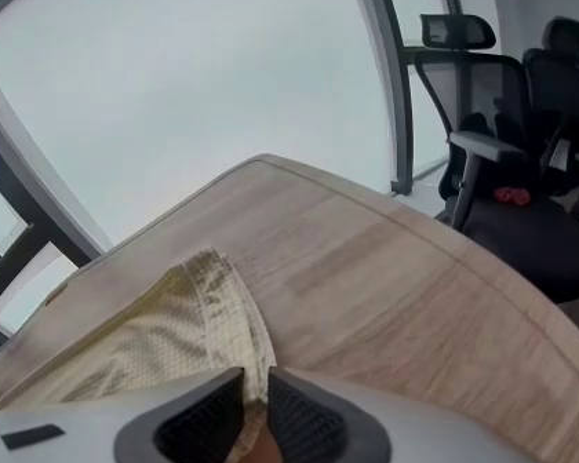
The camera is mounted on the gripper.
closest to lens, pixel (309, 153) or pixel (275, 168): pixel (275, 168)
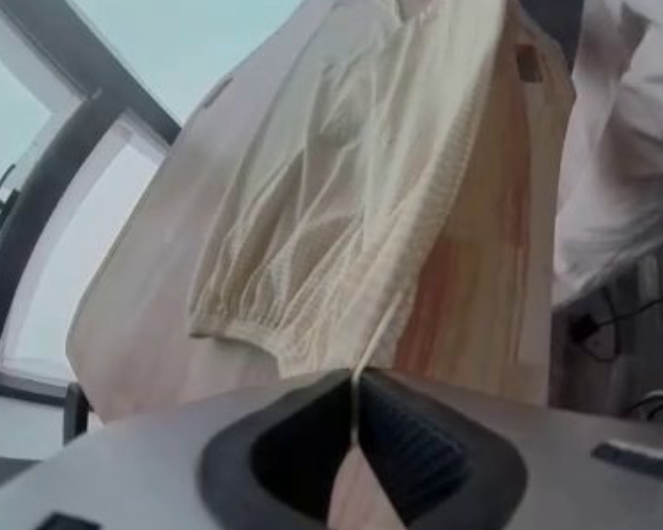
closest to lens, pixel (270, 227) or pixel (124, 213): pixel (270, 227)
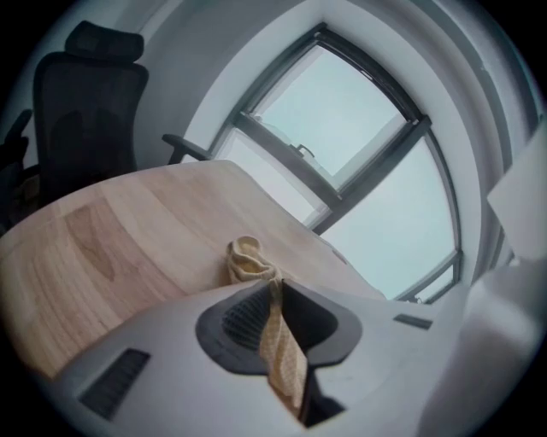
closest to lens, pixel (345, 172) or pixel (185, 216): pixel (185, 216)
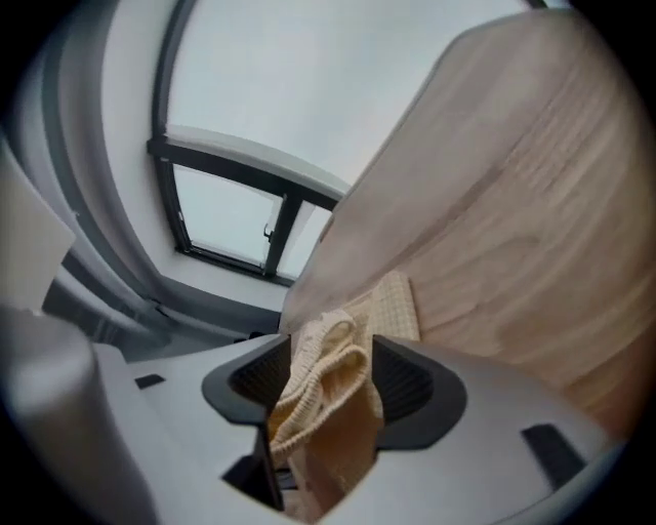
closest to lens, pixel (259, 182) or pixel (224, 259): pixel (259, 182)
